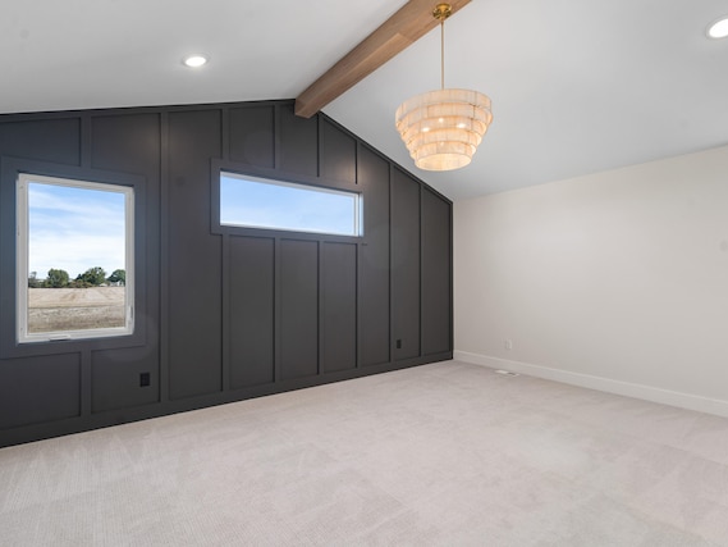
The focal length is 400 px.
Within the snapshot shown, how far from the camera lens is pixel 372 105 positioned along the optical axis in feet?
14.5

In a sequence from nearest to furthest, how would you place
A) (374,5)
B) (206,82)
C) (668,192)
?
(374,5) → (206,82) → (668,192)

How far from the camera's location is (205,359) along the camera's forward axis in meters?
3.85

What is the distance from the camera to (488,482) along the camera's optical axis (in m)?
2.45

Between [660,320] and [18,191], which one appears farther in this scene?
[660,320]

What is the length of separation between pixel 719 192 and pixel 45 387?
236 inches

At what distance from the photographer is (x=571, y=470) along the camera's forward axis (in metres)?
2.59

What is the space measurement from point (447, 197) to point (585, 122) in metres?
2.44

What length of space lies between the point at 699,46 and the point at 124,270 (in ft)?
15.5

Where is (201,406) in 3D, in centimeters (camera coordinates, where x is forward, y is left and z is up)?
(380, 156, -127)

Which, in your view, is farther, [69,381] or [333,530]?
[69,381]

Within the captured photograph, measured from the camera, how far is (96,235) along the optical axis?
3395 millimetres

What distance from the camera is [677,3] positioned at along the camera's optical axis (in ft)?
8.17

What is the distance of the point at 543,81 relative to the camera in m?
3.47

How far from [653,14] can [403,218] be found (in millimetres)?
3376

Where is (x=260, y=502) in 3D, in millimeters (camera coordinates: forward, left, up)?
(2211, 578, -1272)

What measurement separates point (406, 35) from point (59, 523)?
373 centimetres

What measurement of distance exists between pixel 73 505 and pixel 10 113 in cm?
280

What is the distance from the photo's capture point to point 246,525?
201 centimetres

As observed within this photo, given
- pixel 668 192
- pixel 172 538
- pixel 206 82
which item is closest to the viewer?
pixel 172 538

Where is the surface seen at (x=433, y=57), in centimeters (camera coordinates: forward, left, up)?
(353, -60, 190)

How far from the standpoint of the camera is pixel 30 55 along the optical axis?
225 cm
